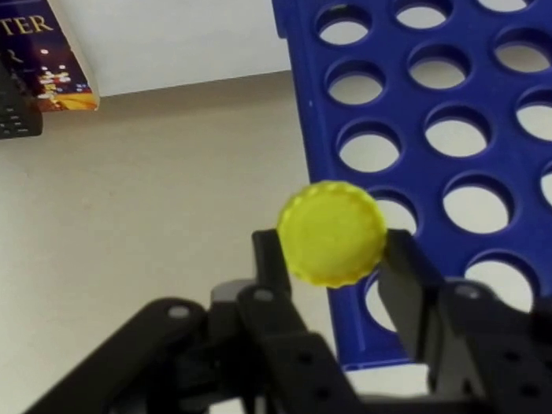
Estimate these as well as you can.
### Which one is deeper in the image, the surface at x=323, y=131 or the surface at x=24, y=366?
My answer is the surface at x=24, y=366.

### How far does the camera sit from the surface at x=491, y=301?
The depth is 128 millimetres.

### Ranking the surface at x=260, y=237 and the surface at x=77, y=123 by distance from the camera, which comes out farther?
It would be the surface at x=77, y=123.

### How much distance separates the camera from the surface at x=135, y=354?
The surface at x=135, y=354 sits about 103 millimetres away.

### What depth would a depth sensor at the camera report for the surface at x=524, y=23?
Estimated at 241 millimetres.

